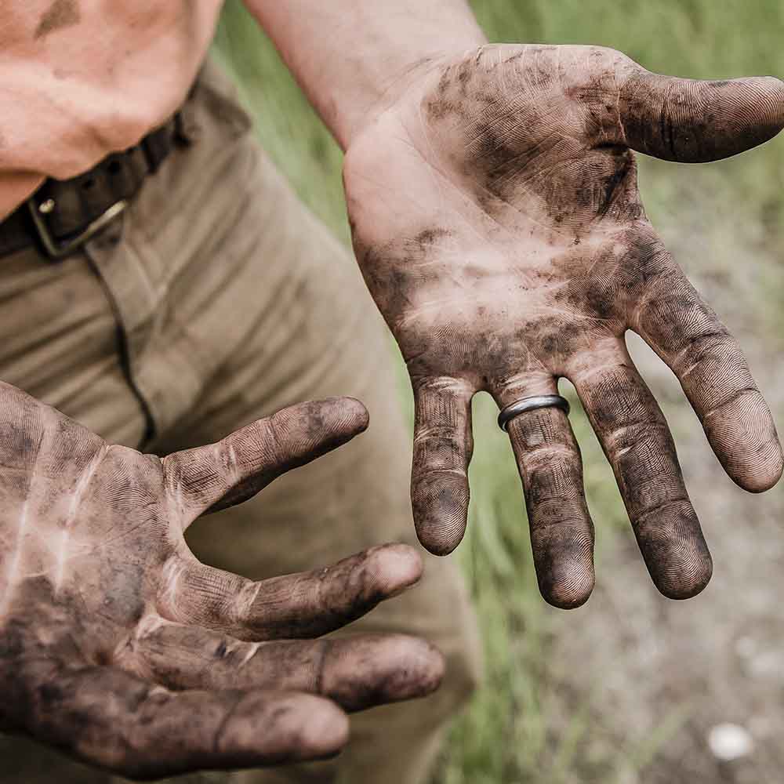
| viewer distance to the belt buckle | 54 cm |
